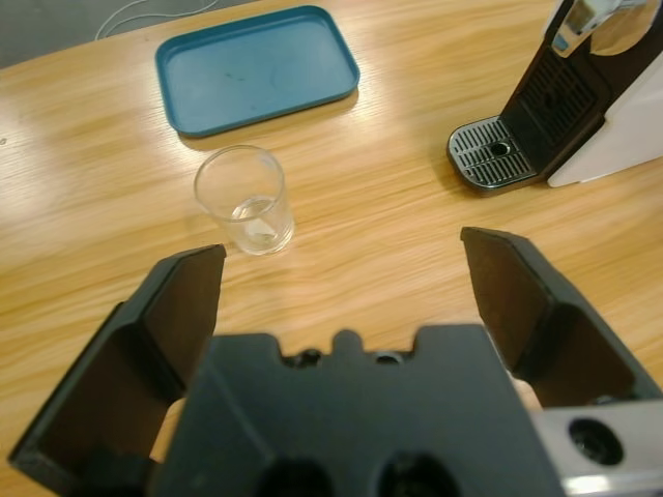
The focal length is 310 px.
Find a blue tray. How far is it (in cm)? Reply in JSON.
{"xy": [252, 69], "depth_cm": 39.4}
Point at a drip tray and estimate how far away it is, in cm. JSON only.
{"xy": [484, 152], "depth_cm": 32.9}
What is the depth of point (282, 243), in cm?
31.1
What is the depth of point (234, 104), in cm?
37.6
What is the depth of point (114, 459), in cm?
5.8
